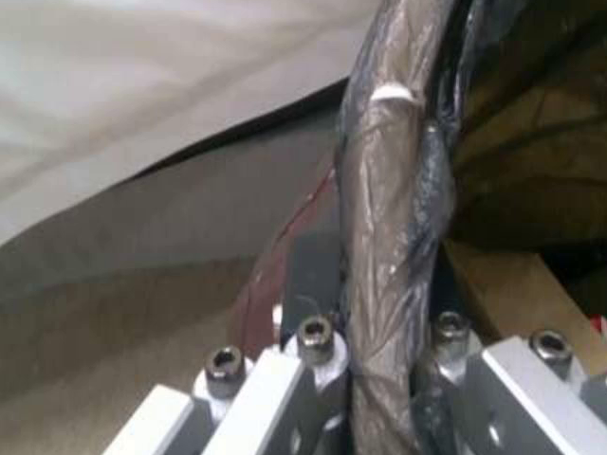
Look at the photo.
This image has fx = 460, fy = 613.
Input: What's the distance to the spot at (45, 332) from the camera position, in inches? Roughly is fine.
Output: 23 inches.
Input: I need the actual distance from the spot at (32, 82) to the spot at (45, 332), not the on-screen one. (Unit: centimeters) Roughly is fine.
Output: 35 centimeters.
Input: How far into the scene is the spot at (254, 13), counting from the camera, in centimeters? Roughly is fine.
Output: 32 centimeters.
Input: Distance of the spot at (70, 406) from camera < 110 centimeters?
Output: Yep.
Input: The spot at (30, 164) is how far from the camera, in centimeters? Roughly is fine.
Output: 35 centimeters.
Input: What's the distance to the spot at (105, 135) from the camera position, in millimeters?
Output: 351 millimeters.
